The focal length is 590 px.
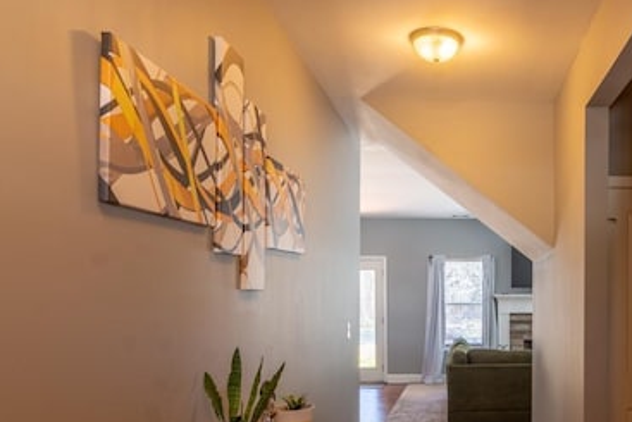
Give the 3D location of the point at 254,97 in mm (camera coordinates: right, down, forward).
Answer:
(-247, -462, 2542)

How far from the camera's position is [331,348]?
3706mm

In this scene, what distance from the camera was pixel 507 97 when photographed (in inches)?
155

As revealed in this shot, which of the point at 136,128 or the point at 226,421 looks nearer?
the point at 136,128

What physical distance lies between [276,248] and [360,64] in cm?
135

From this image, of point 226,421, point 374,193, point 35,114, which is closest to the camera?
point 35,114

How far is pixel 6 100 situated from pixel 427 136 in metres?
3.21

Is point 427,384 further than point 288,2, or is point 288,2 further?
point 427,384

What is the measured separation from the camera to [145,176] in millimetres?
1538

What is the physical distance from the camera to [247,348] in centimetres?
233

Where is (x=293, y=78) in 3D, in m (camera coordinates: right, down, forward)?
(-0.10, -0.67, 3.16)

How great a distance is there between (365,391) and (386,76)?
19.6 feet

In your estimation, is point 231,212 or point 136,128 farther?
point 231,212

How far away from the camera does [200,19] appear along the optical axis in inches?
80.5

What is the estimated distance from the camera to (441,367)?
29.7 feet

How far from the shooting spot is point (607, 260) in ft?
9.06

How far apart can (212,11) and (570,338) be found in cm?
242

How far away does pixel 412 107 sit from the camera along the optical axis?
4.08m

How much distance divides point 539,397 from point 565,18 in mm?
2820

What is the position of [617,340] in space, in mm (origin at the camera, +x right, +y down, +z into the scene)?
(1553, 661, 2872)

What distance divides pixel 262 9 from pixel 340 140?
165 cm

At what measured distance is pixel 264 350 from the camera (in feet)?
8.29

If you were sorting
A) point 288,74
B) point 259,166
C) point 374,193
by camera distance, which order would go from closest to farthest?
point 259,166 → point 288,74 → point 374,193
